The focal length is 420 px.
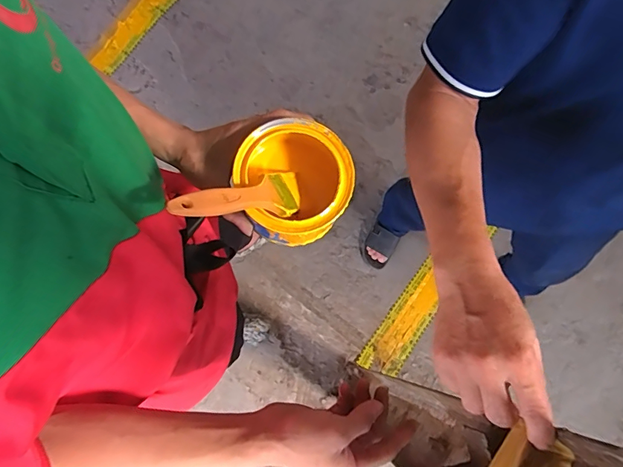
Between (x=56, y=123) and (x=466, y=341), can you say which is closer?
(x=56, y=123)

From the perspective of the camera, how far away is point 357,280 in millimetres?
1516

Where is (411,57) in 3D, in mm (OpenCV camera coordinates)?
(408, -722, 1751)

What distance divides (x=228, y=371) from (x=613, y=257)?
150.0 centimetres

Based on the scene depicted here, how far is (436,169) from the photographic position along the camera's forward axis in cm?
43.7

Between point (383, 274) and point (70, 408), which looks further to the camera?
point (383, 274)

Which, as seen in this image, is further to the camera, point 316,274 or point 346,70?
point 346,70

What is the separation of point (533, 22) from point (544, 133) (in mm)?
195

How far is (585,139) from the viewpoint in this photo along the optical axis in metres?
0.521

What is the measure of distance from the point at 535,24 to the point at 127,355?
491mm

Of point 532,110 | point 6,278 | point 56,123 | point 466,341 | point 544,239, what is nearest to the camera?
point 6,278

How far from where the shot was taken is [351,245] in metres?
1.541

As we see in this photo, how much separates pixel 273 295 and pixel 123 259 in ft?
3.880

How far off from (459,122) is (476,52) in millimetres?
69

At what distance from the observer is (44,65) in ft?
0.818

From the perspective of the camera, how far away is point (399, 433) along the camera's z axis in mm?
428

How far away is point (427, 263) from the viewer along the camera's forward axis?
1.533m

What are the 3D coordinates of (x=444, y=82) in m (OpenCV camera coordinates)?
(0.141, -0.160, 0.456)

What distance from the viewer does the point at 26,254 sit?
0.215m

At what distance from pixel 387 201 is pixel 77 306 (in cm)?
107.7

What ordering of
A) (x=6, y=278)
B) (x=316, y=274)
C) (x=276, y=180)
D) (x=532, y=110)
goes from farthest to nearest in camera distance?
(x=316, y=274), (x=532, y=110), (x=276, y=180), (x=6, y=278)

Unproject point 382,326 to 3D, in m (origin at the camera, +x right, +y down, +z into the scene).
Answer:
(0.247, 0.326, 1.495)

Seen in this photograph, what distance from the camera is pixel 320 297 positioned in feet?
4.848
